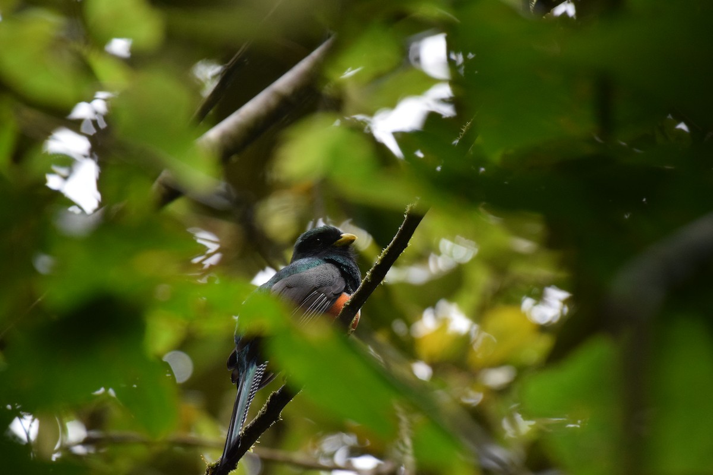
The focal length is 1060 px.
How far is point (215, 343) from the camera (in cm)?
163.4
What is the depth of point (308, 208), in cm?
167.5
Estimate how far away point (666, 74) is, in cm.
61.6
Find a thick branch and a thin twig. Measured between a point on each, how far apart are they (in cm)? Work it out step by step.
Thick branch: at (251, 119), depth ~ 126.1 cm
Thin twig: at (382, 265), depth ~ 102.7 cm
Offset in the image plane ~ 22.6 cm
Depth offset = 126.1 - 102.7 = 23.4 cm
Distance = sqrt(offset in the image plane**2 + depth offset**2) = sqrt(22.6**2 + 23.4**2) = 32.5 cm
